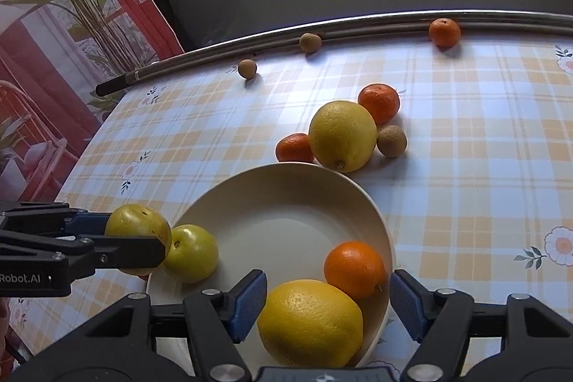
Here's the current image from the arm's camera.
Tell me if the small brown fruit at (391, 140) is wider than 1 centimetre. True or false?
true
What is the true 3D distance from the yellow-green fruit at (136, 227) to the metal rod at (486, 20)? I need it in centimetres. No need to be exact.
Looks like 42 centimetres.
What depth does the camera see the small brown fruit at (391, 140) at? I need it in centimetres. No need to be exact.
Roughly 26 centimetres.
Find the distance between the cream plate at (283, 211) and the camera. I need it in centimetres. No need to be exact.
Roughly 27 centimetres.
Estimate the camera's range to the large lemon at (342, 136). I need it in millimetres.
I'd estimate 247 millimetres.
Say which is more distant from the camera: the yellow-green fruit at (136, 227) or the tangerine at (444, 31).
The tangerine is deeper.
